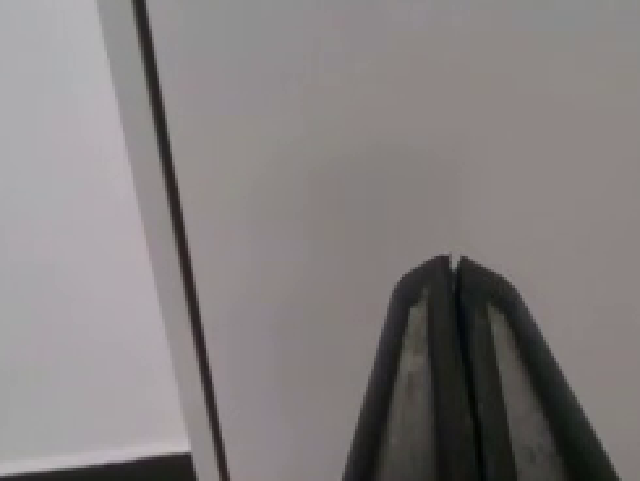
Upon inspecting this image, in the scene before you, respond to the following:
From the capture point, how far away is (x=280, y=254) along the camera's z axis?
28.9 cm

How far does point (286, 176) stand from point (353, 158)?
2.2 cm

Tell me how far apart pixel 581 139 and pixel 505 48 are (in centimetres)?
4.5

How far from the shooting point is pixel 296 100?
0.259 m

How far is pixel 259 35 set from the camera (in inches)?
9.68

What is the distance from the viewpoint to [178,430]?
28.08 inches

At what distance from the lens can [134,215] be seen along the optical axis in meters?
0.596

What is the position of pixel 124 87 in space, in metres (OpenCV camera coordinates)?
(-0.054, -0.042, 0.247)

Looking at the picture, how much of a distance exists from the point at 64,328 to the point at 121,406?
0.090m

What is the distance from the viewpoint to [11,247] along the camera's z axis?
1.963ft

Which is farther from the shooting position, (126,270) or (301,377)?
(126,270)

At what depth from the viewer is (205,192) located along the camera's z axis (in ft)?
0.887

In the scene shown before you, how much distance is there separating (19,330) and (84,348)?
4.8cm

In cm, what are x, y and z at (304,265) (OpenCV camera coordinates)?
(-0.5, 0.9, 29.2)

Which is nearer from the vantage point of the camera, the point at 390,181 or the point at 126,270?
the point at 390,181

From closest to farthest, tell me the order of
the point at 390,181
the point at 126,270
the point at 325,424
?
the point at 390,181
the point at 325,424
the point at 126,270

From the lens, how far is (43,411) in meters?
0.684

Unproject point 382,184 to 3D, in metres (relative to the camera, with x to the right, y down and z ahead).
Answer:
(0.021, -0.018, 0.280)

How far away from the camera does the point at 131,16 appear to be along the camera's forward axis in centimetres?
23.5

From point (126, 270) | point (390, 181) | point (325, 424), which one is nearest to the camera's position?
point (390, 181)

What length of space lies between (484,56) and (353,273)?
3.35 inches
